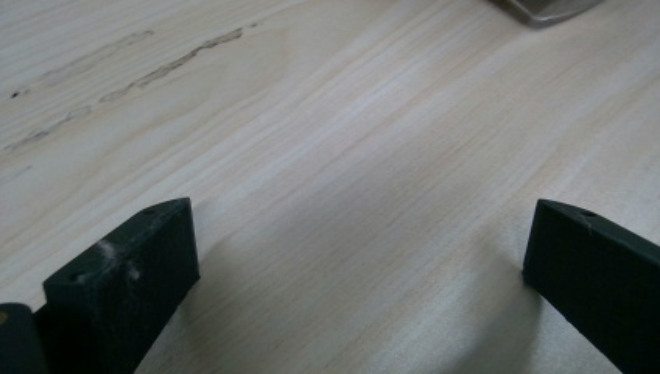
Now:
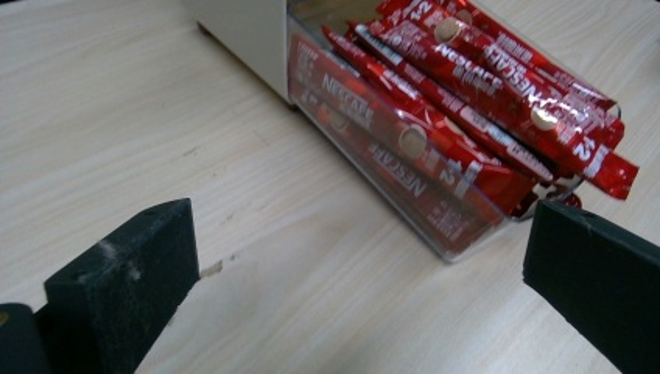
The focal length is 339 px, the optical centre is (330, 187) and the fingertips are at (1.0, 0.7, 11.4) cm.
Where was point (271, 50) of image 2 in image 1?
out of view
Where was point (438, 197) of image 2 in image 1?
out of view
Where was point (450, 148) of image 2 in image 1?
out of view
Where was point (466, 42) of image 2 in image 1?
out of view
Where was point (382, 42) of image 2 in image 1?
out of view
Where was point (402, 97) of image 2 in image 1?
out of view
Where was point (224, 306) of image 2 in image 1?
[247, 70]
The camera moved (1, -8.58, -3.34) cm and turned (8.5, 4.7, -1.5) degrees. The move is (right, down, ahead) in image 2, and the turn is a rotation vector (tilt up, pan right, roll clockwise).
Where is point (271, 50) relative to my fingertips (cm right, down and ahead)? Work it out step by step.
Match in image 1: out of view, so can't triangulate
Estimated depth ≈ 20.9 cm
Right of the camera = (x − centre x) × depth ÷ focal length = (271 − 330) × 20.9 ÷ 339 = -3.6 cm
Down from the camera = (y − centre y) × depth ÷ focal length = (50 − 187) × 20.9 ÷ 339 = -8.4 cm
From the fingertips = (right, down, depth) − fingertips = (-3.6, -8.4, 20.9) − (1.0, 0.7, 11.4) = (-4.6, -9.1, 9.5) cm
Between the fingers? no
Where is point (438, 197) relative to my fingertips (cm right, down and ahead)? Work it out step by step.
Match in image 1: out of view, so can't triangulate
Estimated depth ≈ 17.7 cm
Right of the camera = (x − centre x) × depth ÷ focal length = (438 − 330) × 17.7 ÷ 339 = 5.6 cm
Down from the camera = (y − centre y) × depth ÷ focal length = (197 − 187) × 17.7 ÷ 339 = 0.5 cm
From the fingertips = (right, down, depth) − fingertips = (5.6, 0.5, 17.7) − (1.0, 0.7, 11.4) = (4.6, -0.2, 6.3) cm
Between the fingers? no
